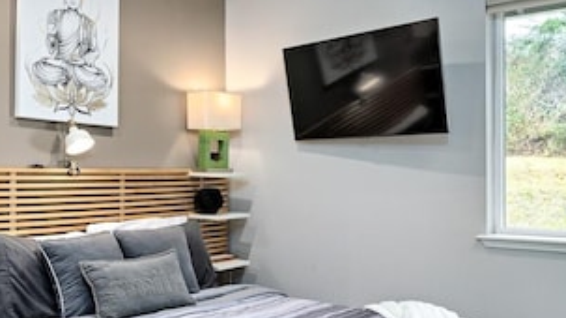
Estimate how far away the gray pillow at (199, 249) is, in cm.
356.4
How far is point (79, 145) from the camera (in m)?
3.439
